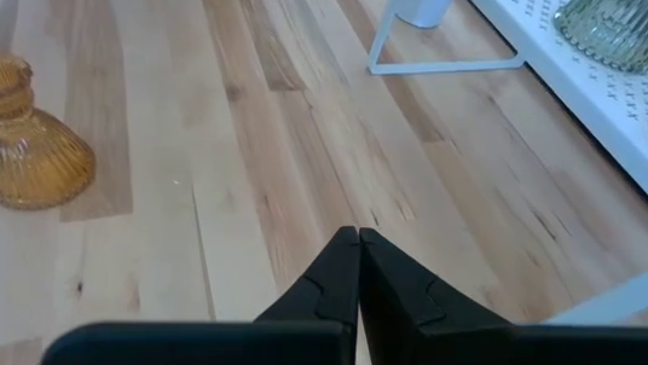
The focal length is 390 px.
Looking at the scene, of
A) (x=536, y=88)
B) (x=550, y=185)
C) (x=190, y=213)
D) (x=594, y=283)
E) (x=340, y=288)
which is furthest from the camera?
(x=536, y=88)

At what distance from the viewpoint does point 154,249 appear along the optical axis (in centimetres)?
26.5

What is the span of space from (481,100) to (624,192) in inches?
6.87

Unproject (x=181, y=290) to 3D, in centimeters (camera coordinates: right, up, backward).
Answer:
(-9.2, -7.0, -25.4)

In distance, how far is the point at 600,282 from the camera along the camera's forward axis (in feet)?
1.092

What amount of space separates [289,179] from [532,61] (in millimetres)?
192

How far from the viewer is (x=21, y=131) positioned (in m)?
0.242

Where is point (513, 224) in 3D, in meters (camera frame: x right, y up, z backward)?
(0.168, -0.037, -0.350)

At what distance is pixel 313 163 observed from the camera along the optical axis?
1.118 ft

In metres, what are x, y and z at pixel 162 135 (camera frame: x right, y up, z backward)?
(-0.133, 0.038, -0.322)

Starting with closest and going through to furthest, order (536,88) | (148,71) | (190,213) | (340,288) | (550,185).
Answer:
(340,288) < (190,213) < (148,71) < (550,185) < (536,88)

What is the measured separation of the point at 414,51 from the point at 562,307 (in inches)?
12.55

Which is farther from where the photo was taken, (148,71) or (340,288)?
(148,71)

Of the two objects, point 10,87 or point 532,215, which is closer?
point 10,87

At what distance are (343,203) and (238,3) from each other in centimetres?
29.1

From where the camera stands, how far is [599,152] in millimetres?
442

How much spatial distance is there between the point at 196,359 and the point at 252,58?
40.1cm

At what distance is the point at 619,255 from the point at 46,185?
469 millimetres

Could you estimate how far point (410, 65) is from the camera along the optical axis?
0.457 m

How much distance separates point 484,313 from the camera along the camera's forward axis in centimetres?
6.3

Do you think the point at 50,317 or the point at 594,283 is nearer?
the point at 50,317

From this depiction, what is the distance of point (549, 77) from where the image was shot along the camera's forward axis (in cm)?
23.1

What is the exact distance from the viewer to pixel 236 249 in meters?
0.278
